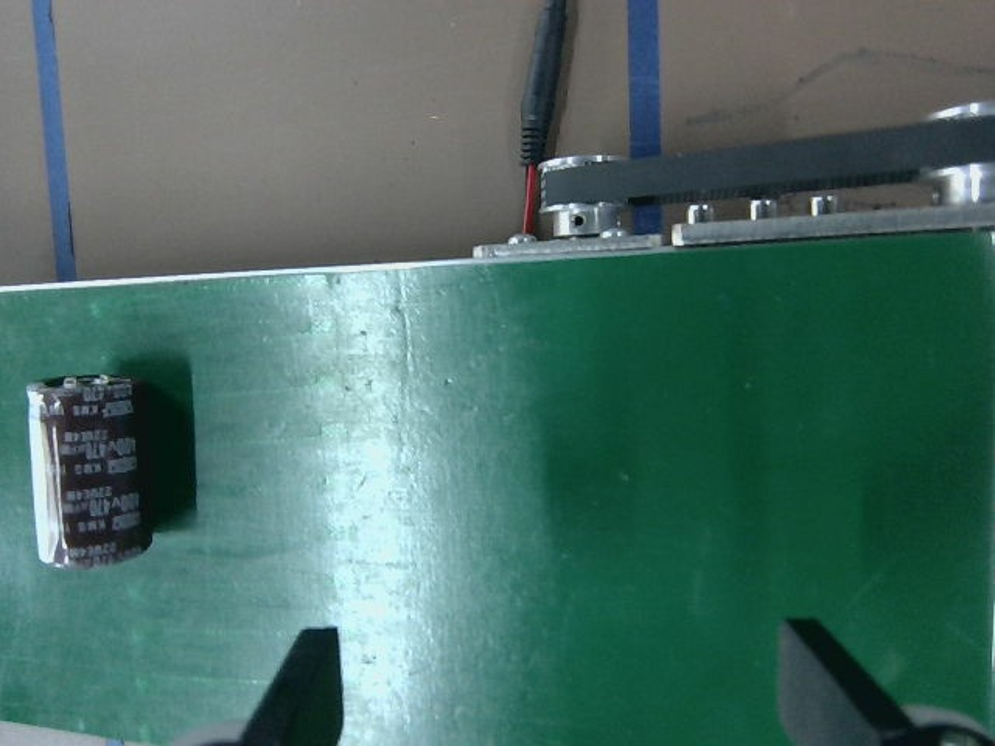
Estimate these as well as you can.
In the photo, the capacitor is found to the left of the gripper.
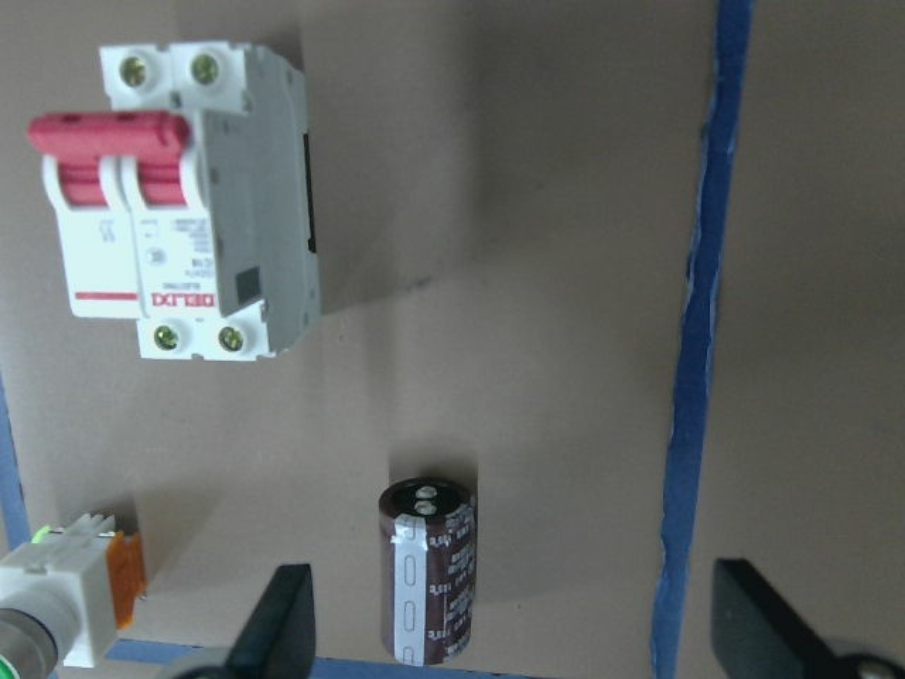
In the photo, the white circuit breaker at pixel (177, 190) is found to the left of the gripper.
